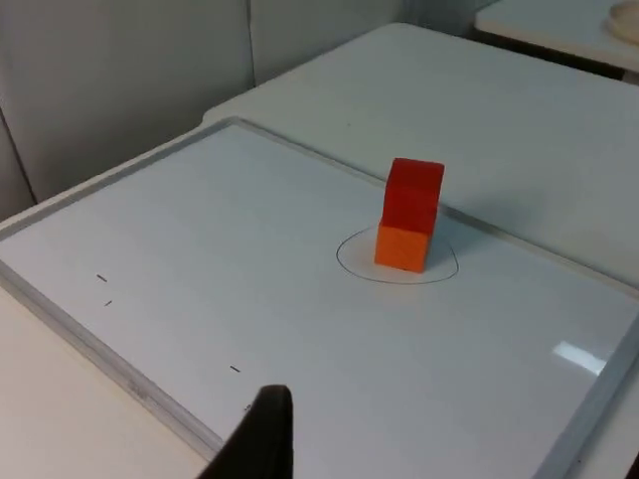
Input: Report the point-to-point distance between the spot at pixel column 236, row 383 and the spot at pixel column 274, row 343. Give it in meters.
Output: 0.05
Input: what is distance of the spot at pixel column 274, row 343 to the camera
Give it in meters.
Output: 0.54
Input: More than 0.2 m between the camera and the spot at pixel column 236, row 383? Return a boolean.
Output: true
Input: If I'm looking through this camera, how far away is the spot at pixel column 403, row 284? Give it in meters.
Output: 0.60
